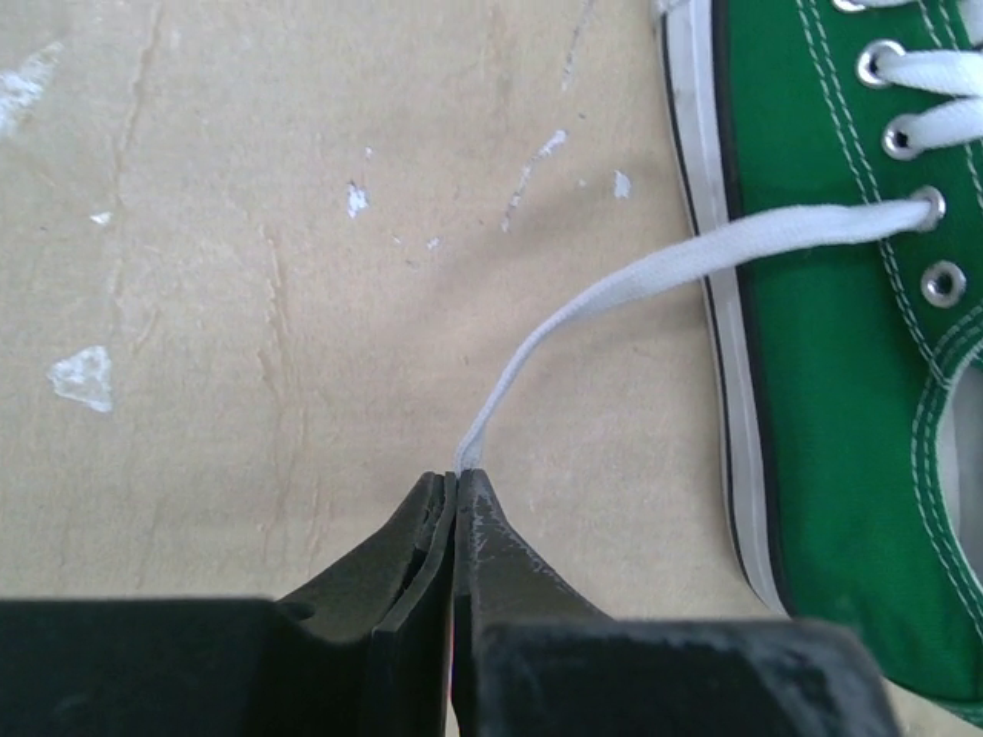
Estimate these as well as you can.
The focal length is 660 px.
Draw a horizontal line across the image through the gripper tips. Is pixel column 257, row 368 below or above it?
above

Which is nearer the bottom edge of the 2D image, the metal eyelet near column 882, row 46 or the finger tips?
the finger tips

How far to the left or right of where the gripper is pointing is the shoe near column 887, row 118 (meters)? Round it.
0.09 meters right

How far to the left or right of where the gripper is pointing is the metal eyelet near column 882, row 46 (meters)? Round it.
0.09 meters right

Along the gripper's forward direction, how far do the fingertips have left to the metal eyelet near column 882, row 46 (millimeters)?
roughly 64 millimeters

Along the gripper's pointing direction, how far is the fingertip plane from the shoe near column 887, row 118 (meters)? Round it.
roughly 0.05 meters

